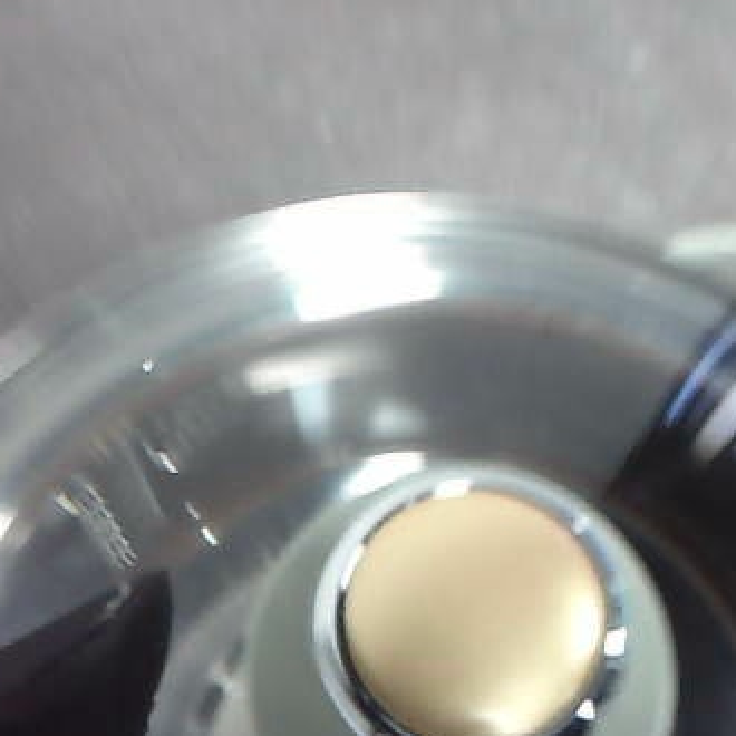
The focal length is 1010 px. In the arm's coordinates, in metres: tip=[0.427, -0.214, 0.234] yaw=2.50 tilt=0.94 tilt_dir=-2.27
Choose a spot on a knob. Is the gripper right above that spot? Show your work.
Knob: pixel (467, 683)
Going straight down, the gripper lands at: (506, 649)
Error right in the image ≈ -0.005 m
Error up in the image ≈ -0.005 m
Image right, in the arm's axes = (cos(yaw), sin(yaw)) = (cos(2.50), sin(2.50)) = (-0.801, 0.598)
Image up, in the arm's axes = (-sin(yaw), cos(yaw)) = (-0.598, -0.801)
Move = error right · image right + error up · image up = -0.005 · (-0.801, 0.598) + (-0.005) · (-0.598, -0.801) = (0.007, 0.001) m
Target = tip + move = (0.427, -0.214) + (0.007, 0.001) = (0.434, -0.213) m
Length of the move = √(0.007² + 0.001²) = 0.007 m
Lined up (within 0.02 m)? 0.007 < 0.02, so yes
